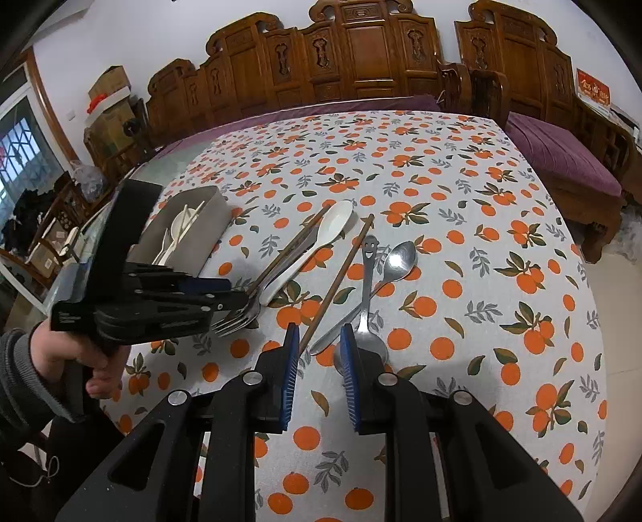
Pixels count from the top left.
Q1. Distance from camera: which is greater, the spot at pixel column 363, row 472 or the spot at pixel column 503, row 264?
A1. The spot at pixel column 503, row 264

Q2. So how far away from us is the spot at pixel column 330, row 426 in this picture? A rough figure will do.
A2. 17 cm

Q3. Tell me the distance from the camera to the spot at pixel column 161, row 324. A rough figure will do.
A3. 13 cm

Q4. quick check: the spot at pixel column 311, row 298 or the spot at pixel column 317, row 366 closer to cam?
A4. The spot at pixel column 317, row 366

